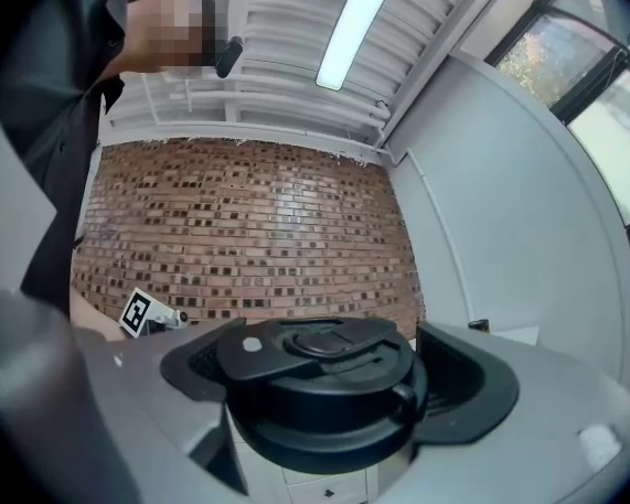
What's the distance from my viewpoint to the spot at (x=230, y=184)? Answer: about 43.0 inches
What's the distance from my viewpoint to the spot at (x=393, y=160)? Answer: about 58.0 inches
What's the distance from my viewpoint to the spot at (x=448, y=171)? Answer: about 36.4 inches
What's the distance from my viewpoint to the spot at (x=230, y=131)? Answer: about 48.2 inches
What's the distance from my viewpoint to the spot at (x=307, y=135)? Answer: about 51.0 inches
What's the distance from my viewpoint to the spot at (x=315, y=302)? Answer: about 38.9 inches
